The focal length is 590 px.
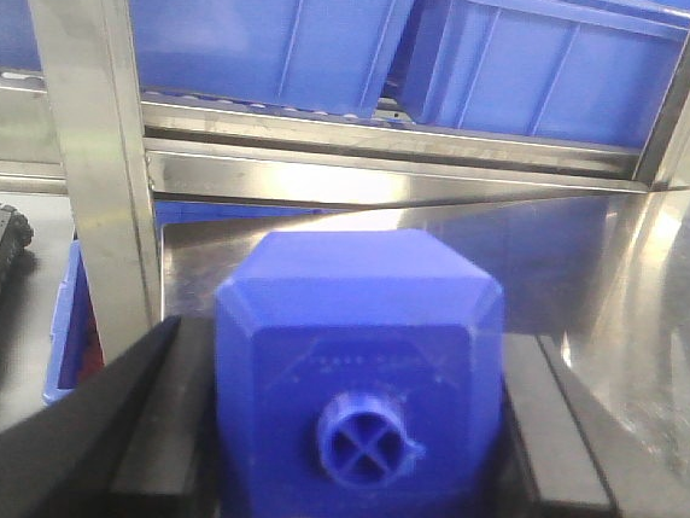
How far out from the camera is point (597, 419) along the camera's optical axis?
0.087 metres

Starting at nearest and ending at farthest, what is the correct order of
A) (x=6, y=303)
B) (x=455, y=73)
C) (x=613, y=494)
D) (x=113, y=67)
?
(x=613, y=494)
(x=113, y=67)
(x=455, y=73)
(x=6, y=303)

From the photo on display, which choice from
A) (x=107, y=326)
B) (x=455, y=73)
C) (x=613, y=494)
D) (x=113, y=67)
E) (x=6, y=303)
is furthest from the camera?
(x=6, y=303)

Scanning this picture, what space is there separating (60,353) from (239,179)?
1.220 feet

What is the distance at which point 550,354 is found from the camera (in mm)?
104

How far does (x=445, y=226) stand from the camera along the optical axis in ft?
1.880

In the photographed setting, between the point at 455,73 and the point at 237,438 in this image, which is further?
the point at 455,73

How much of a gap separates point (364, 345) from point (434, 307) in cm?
1.1

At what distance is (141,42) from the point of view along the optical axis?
0.535m

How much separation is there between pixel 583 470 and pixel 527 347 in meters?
0.031

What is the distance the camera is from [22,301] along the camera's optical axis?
1.346m

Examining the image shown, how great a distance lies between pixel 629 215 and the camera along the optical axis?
24.76 inches

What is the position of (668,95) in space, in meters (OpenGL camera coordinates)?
(0.344, 0.173, -0.632)

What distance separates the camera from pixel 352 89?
636 millimetres

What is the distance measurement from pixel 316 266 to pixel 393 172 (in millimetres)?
491

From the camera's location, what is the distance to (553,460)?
7.8 cm

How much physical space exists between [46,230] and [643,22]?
1458mm

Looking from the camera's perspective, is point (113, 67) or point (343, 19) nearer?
point (113, 67)

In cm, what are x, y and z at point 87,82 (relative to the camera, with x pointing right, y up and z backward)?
(-18.7, 12.8, -43.1)

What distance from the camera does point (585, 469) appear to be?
3.01 inches

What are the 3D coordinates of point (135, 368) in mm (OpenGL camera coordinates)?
(-32, -17, -92)

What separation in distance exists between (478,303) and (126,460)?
0.167 ft
